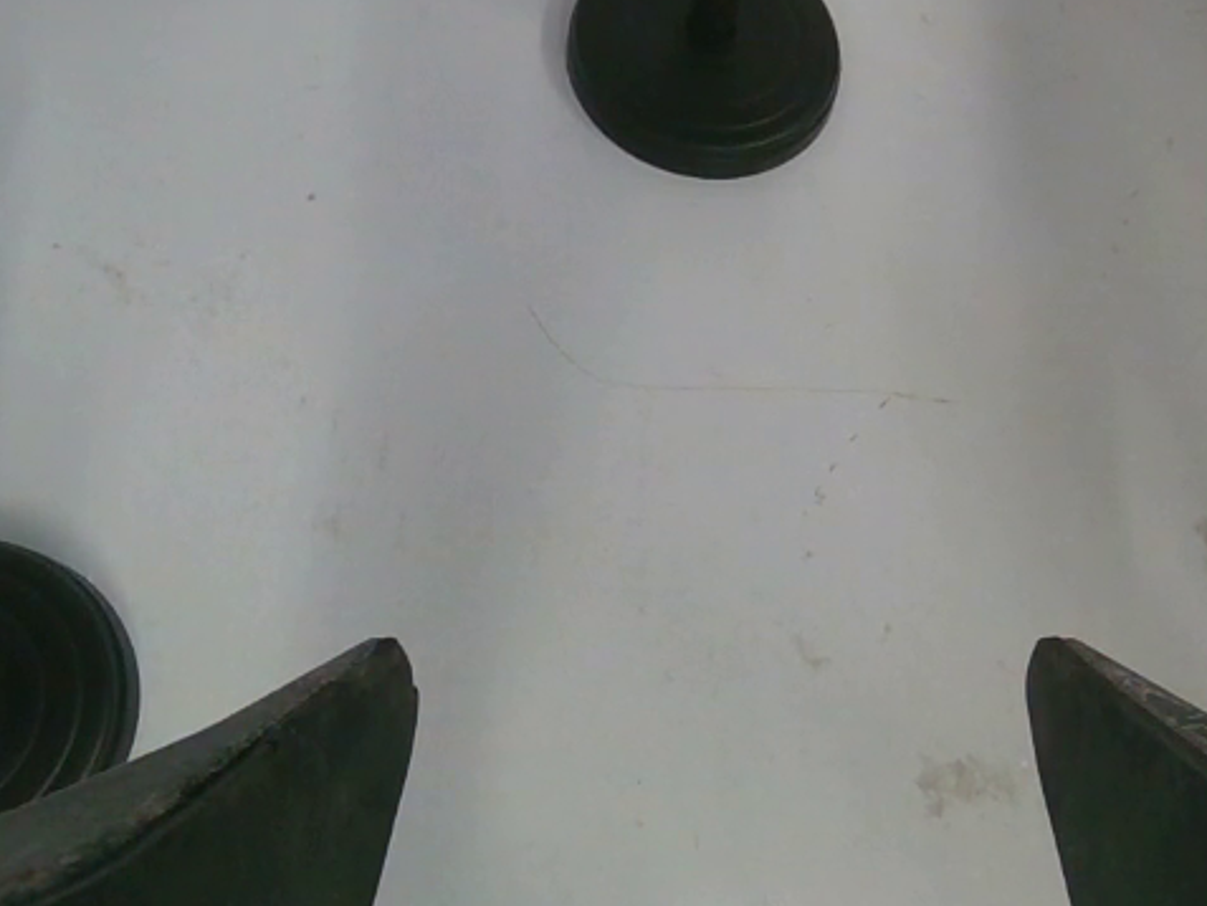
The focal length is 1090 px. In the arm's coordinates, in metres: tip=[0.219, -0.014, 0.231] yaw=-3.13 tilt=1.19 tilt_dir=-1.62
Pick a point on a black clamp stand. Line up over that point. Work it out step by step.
Black clamp stand: pixel (699, 21)
Spot straight below the gripper: (626, 782)
Gap right in the picture ≈ 0.021 m
Gap up in the picture ≈ 0.291 m
Picture right, in the arm's axes = (cos(yaw), sin(yaw)) = (cos(-3.13), sin(-3.13)) = (-1.000, -0.012)
Picture up, in the arm's axes = (-sin(yaw), cos(yaw)) = (0.012, -1.000)
Move = gap right · picture right + gap up · picture up = 0.021 · (-1.000, -0.012) + 0.291 · (0.012, -1.000) = (-0.018, -0.291) m
Goal = tip + move = (0.219, -0.014) + (-0.018, -0.291) = (0.201, -0.305) m
Distance to move = √((-0.018)² + (-0.291)²) = 0.292 m
Already lined up (within 0.02 m)? 0.292 ≥ 0.02, so no
